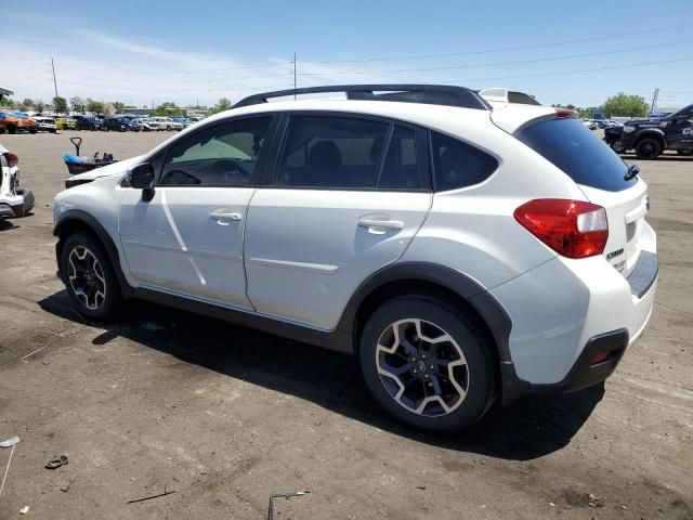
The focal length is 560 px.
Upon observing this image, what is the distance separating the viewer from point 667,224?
8570mm

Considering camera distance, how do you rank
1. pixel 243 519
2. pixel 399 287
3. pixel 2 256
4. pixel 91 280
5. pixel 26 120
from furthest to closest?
pixel 26 120 > pixel 2 256 > pixel 91 280 > pixel 399 287 > pixel 243 519

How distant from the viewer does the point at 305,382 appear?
361 centimetres

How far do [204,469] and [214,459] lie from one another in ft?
0.29

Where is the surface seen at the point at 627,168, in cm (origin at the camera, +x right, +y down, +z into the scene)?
(165, -54, 327)

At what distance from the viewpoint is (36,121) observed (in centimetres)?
4384

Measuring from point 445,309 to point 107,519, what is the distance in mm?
1765

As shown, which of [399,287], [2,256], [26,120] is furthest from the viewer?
[26,120]

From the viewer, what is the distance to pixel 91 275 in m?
4.50

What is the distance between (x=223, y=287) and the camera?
3664mm

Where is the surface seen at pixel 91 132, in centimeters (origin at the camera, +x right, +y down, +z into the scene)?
(-2280, -1138, 4997)

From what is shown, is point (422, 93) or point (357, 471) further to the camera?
point (422, 93)

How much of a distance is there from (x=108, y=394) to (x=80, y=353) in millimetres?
755

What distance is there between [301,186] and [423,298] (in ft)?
3.36

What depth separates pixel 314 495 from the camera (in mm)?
2508

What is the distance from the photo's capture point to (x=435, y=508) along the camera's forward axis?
2.42m

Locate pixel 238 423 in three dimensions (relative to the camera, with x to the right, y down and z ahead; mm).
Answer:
(-600, 907, 3109)

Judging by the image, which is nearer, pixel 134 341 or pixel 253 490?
pixel 253 490

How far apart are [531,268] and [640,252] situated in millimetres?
1064

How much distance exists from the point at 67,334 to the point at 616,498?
3.89 meters

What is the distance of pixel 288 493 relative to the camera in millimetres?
2521

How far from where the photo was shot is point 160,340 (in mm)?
4262

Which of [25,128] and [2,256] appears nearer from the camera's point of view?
[2,256]
